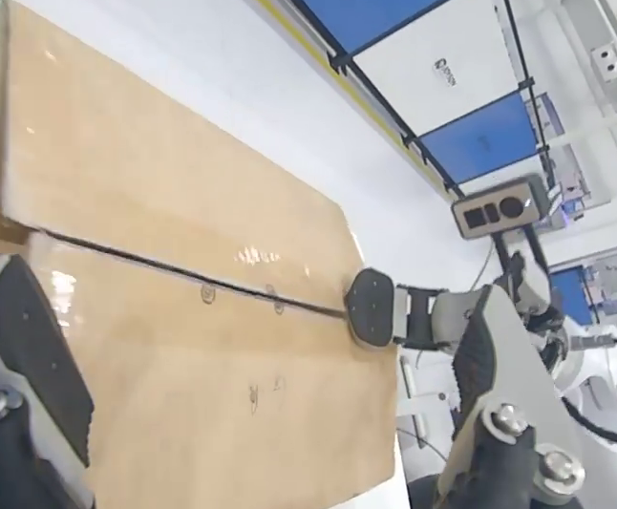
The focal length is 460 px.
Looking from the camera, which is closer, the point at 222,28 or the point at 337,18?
the point at 222,28

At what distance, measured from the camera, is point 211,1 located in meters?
1.97

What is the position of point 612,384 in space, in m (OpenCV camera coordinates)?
(0.252, 0.108, 0.394)

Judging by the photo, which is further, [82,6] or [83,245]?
[82,6]

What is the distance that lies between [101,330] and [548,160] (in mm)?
4859

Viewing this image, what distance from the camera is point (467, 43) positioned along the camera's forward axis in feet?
9.80

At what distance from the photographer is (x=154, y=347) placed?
18.7cm

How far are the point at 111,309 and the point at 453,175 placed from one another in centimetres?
464.2

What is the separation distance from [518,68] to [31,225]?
143.71 inches

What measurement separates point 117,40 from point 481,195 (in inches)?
55.28

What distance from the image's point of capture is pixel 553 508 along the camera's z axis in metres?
0.08

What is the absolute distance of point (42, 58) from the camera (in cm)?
18.5

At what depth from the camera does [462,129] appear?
3838mm

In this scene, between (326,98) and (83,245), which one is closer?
(83,245)

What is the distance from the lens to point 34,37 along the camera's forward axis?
18.5 cm

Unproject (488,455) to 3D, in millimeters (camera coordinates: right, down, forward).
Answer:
(31, 35, 80)

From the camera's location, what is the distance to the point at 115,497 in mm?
154
